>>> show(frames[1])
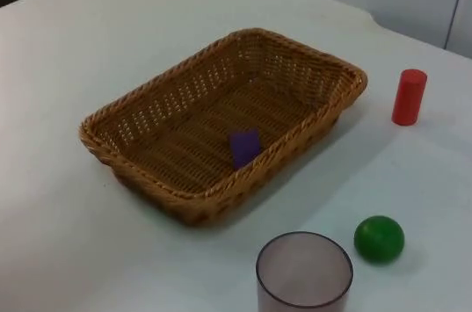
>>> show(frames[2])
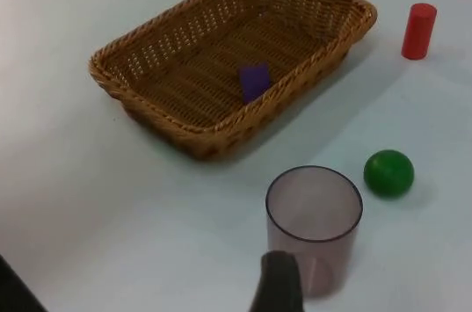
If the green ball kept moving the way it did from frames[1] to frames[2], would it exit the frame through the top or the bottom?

the top

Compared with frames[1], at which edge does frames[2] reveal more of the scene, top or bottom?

bottom

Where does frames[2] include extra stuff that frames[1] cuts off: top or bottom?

bottom

